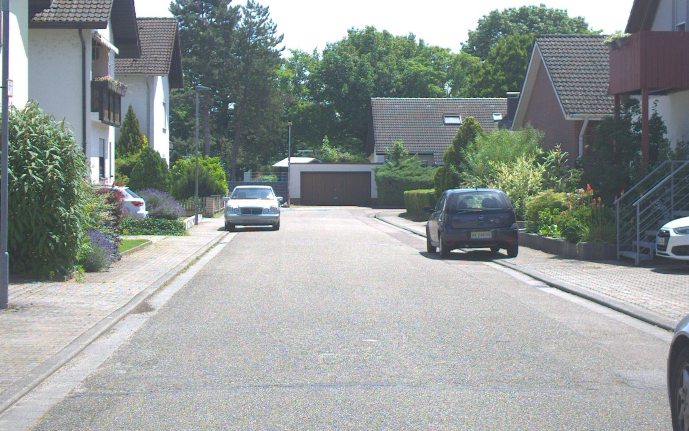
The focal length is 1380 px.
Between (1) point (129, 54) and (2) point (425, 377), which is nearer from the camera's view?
(2) point (425, 377)

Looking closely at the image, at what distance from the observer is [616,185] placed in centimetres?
2951

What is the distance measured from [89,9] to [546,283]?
84.1 feet

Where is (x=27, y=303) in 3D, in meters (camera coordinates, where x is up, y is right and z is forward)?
(-1.05, -3.80, 16.57)

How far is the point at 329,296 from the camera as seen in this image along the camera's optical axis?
18021mm

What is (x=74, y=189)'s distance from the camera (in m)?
20.9

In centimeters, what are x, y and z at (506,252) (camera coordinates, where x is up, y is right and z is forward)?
(-78, 346, 2955)

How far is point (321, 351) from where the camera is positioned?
12503 mm

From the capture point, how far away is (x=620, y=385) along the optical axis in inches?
417

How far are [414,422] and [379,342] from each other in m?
4.51

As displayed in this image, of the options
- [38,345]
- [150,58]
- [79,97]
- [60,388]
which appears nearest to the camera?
[60,388]

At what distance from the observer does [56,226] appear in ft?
67.3

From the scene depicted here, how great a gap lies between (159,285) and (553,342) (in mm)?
8157

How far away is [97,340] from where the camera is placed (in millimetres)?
13338

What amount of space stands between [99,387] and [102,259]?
1236cm

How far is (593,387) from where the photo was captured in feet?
34.6

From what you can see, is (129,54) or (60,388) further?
(129,54)

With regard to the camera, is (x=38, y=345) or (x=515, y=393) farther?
(x=38, y=345)

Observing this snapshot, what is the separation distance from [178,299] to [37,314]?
9.78ft

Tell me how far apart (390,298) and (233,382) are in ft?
24.2

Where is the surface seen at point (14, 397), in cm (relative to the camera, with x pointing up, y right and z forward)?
(-130, -238, 997)

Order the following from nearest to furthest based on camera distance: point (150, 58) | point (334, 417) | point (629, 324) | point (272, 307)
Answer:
point (334, 417), point (629, 324), point (272, 307), point (150, 58)

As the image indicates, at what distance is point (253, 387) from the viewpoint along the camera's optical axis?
33.7ft
